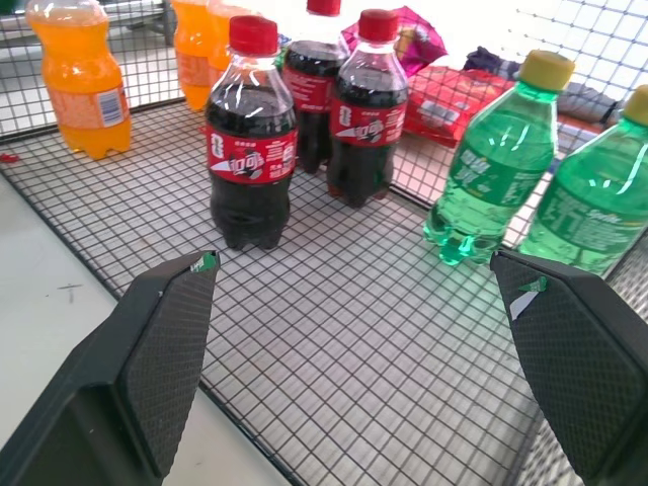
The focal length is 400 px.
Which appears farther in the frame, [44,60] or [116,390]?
[44,60]

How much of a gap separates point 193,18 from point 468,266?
373mm

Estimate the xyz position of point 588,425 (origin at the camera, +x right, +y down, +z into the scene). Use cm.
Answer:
(4.5, 3.1, 6.6)

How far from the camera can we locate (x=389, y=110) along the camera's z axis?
12.22 inches

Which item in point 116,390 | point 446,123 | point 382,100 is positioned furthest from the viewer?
point 446,123

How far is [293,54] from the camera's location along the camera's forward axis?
335 mm

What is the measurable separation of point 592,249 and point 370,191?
6.99 inches

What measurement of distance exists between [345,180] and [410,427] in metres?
0.20

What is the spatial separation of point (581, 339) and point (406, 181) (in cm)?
36.7

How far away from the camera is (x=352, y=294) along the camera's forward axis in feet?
0.99

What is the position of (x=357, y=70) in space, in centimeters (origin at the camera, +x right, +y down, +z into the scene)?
(3.0, -13.0, 30.3)

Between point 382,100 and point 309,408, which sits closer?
point 309,408

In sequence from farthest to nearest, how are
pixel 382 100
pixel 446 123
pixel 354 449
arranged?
1. pixel 446 123
2. pixel 382 100
3. pixel 354 449

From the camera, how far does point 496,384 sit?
10.08 inches

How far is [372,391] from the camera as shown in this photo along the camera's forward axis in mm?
241

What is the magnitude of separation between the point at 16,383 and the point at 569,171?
0.35 meters

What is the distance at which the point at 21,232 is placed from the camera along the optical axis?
30.6cm

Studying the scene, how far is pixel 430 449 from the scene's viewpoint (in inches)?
8.65

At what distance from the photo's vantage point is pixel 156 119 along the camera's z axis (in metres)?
0.47

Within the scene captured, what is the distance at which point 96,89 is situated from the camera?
0.34 meters

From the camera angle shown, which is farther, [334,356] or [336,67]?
[336,67]

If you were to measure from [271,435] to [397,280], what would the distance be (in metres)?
0.15

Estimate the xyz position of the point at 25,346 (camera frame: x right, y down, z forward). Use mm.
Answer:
(-175, 63, 235)
